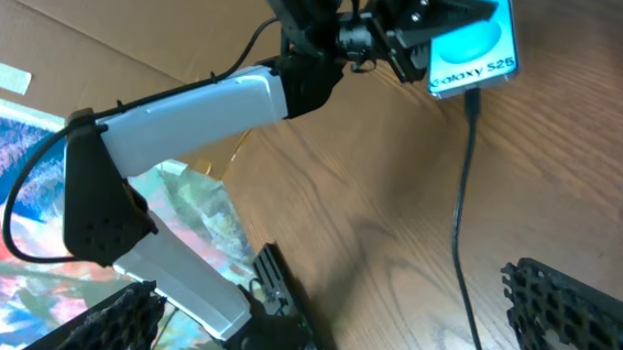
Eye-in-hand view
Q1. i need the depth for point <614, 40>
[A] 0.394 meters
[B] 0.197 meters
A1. [A] 0.394 meters

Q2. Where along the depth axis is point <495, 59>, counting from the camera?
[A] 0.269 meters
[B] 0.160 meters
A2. [A] 0.269 meters

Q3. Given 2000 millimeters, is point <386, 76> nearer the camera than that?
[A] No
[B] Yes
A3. [B] Yes

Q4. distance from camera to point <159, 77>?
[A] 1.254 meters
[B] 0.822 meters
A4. [B] 0.822 meters

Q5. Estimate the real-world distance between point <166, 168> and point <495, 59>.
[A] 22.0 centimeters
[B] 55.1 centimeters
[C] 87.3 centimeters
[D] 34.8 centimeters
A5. [C] 87.3 centimeters

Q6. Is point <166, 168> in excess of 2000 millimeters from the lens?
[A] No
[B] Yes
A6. [A] No

